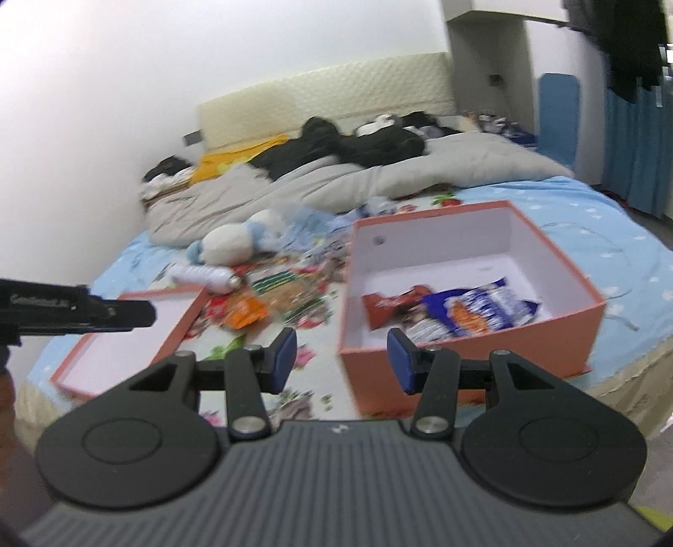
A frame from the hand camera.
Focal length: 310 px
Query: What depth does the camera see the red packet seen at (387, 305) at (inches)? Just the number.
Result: 19
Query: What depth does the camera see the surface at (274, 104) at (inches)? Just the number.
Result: 75
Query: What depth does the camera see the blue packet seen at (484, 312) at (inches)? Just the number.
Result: 16
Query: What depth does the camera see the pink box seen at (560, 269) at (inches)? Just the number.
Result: 14
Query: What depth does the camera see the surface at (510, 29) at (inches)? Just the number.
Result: 54
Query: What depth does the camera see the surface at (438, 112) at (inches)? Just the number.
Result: 75
